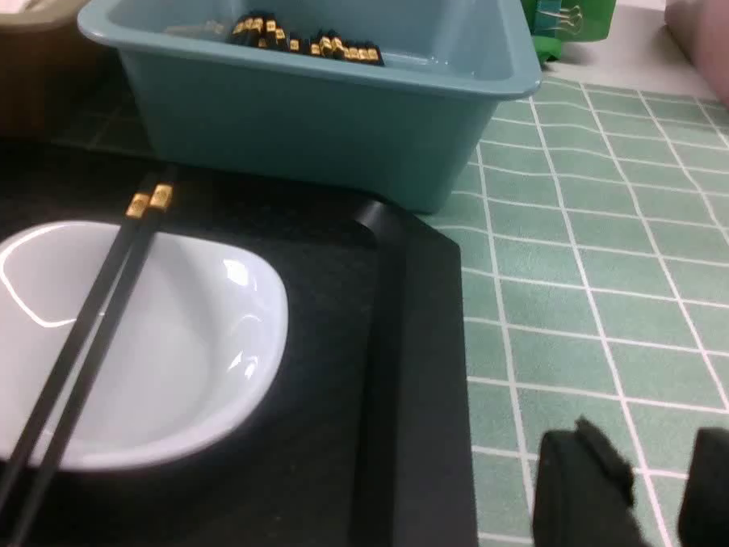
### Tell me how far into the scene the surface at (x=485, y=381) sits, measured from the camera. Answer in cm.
31.8

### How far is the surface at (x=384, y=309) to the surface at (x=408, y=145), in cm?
10.8

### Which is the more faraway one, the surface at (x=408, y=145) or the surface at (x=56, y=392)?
surface at (x=408, y=145)

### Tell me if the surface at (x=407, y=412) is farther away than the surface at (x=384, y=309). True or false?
false

